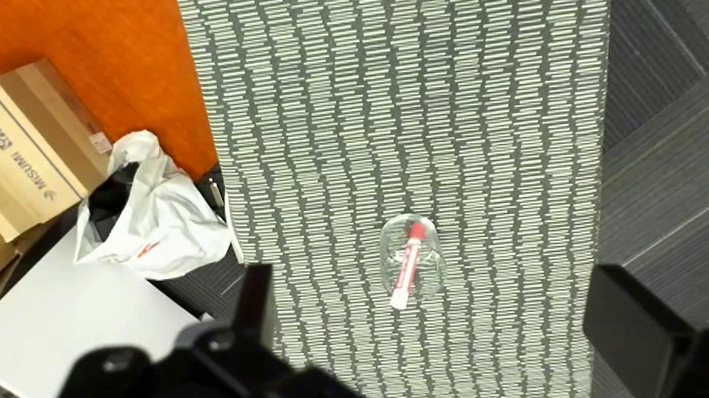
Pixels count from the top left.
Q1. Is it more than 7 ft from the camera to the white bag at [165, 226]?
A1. No

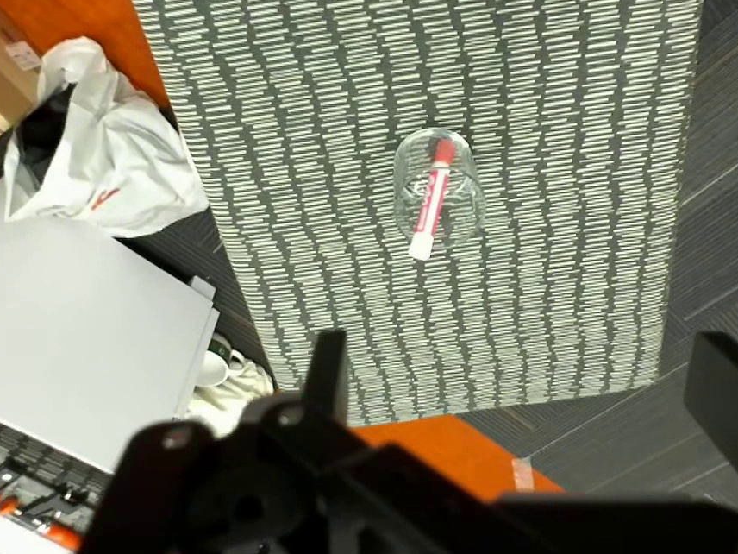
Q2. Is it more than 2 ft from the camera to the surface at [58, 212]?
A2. Yes

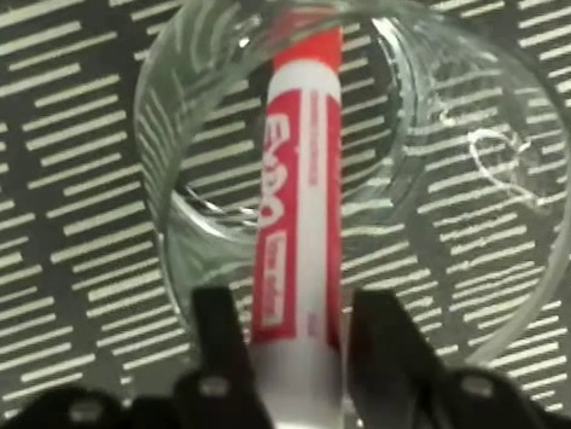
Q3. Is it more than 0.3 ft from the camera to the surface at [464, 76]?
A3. Yes

